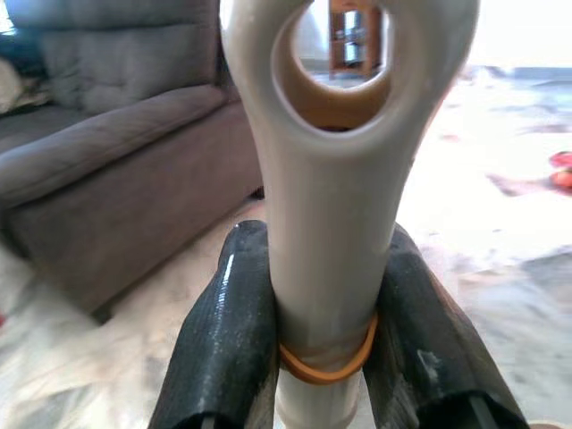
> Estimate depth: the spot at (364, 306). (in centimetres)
6.4 cm
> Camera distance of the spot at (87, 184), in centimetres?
87.6 cm
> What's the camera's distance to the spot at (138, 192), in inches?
38.3 in
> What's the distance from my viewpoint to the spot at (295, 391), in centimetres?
8.3 cm
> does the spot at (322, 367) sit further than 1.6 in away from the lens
yes
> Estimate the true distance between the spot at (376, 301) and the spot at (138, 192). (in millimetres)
999 mm
